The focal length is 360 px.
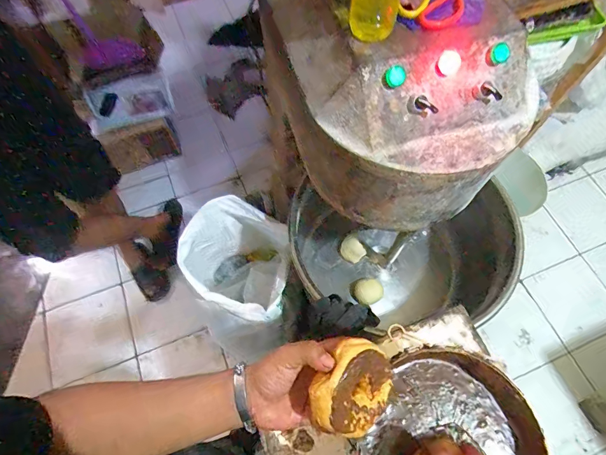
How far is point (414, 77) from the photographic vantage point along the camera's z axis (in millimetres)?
541

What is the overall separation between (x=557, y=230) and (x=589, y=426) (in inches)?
31.12

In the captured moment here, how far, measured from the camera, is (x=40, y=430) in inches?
13.43

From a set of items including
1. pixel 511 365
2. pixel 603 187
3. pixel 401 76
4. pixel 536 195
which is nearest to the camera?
pixel 401 76

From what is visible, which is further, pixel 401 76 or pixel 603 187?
pixel 603 187

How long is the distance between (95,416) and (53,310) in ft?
4.53

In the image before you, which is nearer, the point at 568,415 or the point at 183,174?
the point at 568,415

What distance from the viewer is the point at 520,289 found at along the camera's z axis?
60.17 inches

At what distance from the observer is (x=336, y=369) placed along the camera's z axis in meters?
0.35

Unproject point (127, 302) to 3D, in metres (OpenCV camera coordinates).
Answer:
(-0.738, 0.315, 1.526)

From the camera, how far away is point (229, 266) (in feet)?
3.94

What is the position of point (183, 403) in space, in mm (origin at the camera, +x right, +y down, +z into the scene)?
(-129, 190, 391)

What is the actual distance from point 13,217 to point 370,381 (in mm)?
1205

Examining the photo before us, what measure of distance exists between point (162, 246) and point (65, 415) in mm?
1230

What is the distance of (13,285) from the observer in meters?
1.52

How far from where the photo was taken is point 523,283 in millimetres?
1528

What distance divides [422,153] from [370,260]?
22.37 inches

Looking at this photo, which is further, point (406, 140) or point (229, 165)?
point (229, 165)

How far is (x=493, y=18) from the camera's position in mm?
569

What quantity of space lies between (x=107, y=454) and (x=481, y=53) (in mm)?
702

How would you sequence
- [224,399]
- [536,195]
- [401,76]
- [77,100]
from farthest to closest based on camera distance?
[77,100], [536,195], [401,76], [224,399]

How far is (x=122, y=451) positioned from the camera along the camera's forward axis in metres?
0.36

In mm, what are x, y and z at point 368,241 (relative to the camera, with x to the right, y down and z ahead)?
(204, 42, 1123)
